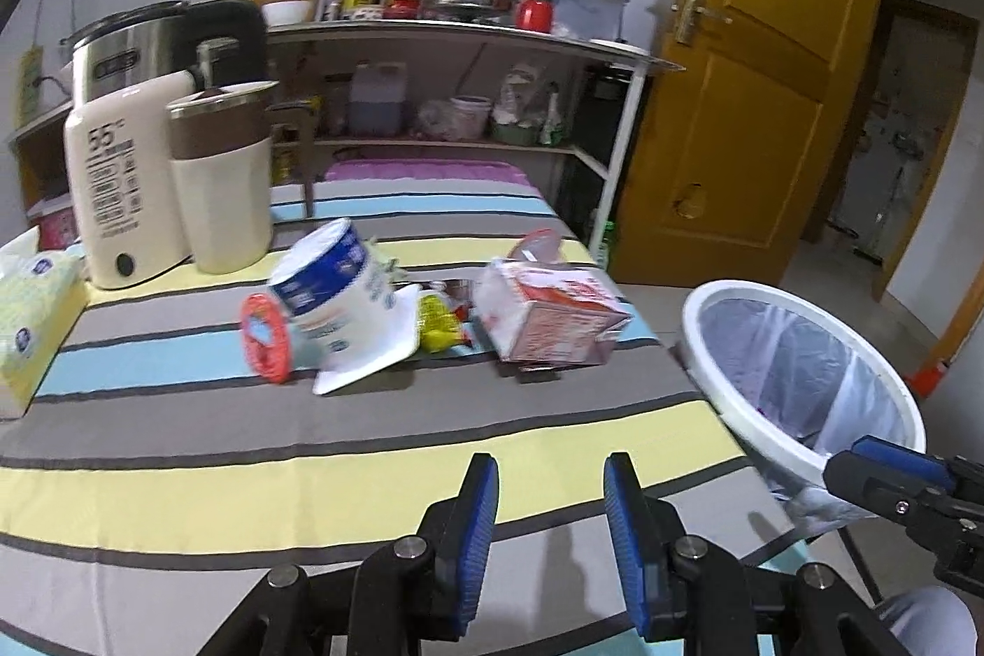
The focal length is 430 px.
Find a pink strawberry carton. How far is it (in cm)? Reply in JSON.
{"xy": [552, 319], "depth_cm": 21.2}
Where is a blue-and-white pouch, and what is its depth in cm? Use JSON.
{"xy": [336, 300], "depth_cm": 17.1}
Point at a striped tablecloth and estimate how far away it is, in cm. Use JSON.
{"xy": [209, 493], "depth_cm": 13.5}
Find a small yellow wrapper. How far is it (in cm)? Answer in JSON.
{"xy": [440, 322], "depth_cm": 21.7}
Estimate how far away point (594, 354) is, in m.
0.247
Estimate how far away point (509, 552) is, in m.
0.155
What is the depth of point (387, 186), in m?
0.411
